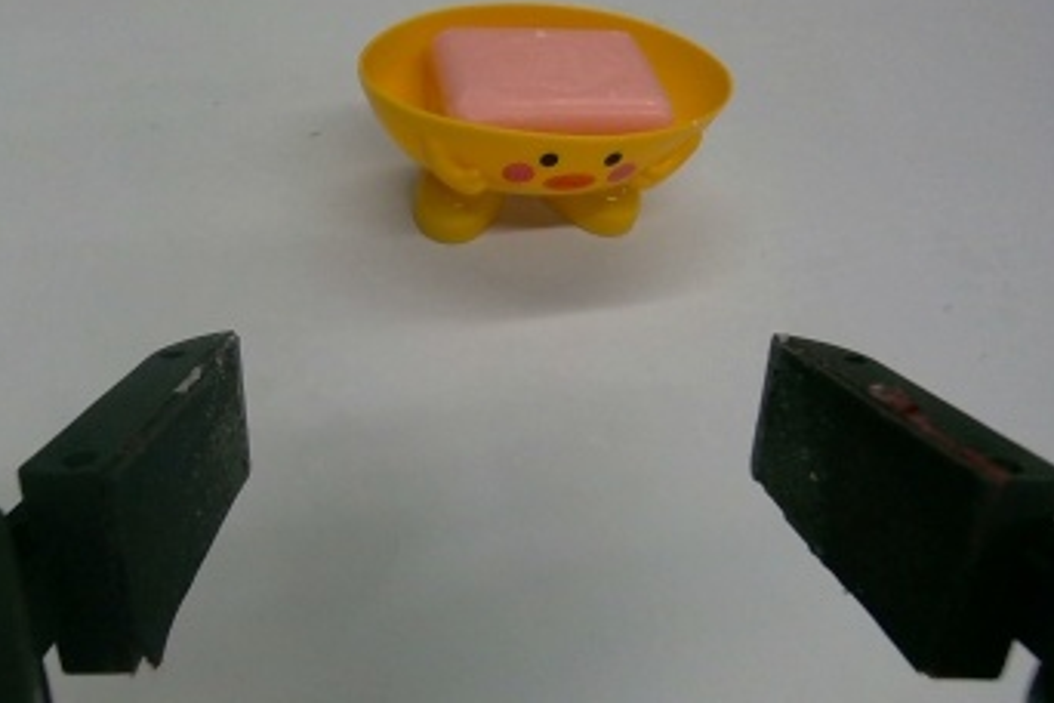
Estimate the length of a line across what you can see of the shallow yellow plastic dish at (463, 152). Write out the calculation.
Physical span ≈ 11.5 cm
Opposite edges: (387, 128), (719, 109)
Apparent span = √((719 − 387)² + (128 − 109)²) = 333 px
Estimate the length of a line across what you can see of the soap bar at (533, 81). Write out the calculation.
Physical span ≈ 7.3 cm
Opposite edges: (439, 81), (657, 81)
Apparent span = 657 − 439 = 218 px
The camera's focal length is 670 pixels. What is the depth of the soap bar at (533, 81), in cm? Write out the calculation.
Distance from the camera = focal length × physical span ÷ apparent span = 670 × 7.3 ÷ 218 = 22.4 cm
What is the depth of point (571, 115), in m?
0.212
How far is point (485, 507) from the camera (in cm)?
19.0
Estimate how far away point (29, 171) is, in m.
0.242
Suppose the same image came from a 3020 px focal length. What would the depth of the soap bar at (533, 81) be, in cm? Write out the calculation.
Distance from the camera = focal length × physical span ÷ apparent span = 3020 × 7.3 ÷ 218 = 101.1 cm
